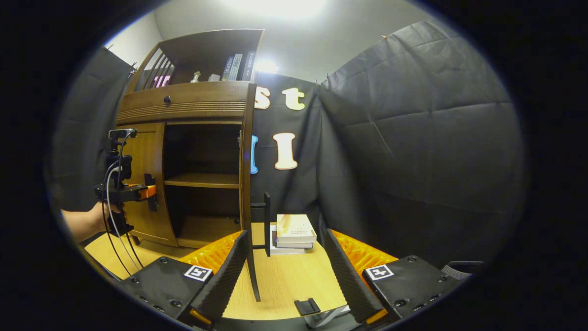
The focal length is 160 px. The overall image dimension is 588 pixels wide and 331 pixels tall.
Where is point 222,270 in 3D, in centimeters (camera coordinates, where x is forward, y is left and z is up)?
(7.1, 4.4, -7.5)

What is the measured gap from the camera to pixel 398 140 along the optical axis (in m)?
0.593

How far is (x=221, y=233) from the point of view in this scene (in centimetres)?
58.7

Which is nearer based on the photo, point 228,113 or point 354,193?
point 228,113

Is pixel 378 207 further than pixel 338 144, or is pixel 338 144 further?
pixel 338 144

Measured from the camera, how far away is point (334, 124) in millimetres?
1117

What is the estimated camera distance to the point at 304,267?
0.516m

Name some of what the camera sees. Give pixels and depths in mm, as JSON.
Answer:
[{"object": "wooden shoe cabinet", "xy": [187, 103], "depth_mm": 392}, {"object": "table", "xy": [286, 285], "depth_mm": 394}]

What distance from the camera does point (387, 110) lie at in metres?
0.642

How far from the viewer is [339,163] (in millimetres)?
1052

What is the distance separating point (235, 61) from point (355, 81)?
0.759 m

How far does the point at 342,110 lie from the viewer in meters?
1.022

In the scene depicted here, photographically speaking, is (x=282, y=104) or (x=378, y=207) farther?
(x=282, y=104)

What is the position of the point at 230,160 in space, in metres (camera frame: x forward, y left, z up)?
(0.768, 0.328, 0.027)

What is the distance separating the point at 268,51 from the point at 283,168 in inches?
57.14

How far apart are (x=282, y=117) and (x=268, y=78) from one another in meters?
0.514

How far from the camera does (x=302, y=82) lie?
4.660ft

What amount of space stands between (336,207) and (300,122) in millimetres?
856
